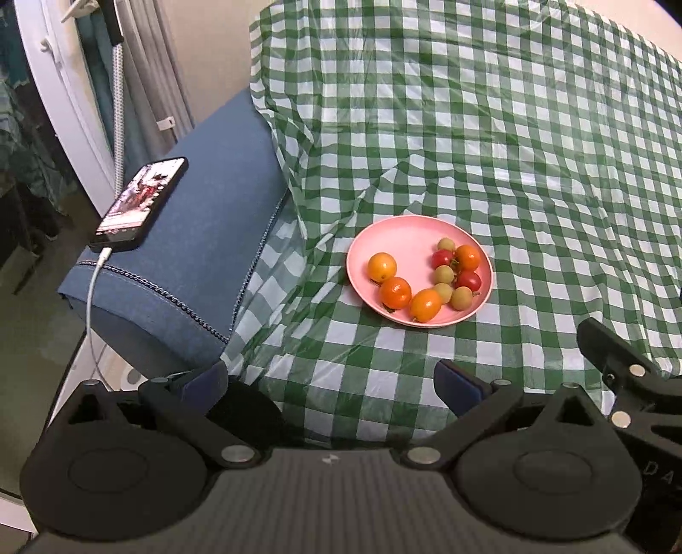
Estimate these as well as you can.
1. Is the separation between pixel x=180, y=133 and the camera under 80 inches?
Yes
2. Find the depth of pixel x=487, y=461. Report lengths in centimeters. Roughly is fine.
~5 centimeters
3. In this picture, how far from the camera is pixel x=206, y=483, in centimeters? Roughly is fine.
~5 centimeters
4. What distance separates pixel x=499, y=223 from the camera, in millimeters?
~482 millimeters
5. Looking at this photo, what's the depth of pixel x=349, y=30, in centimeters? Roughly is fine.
~53 centimeters
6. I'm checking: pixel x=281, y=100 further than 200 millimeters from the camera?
Yes
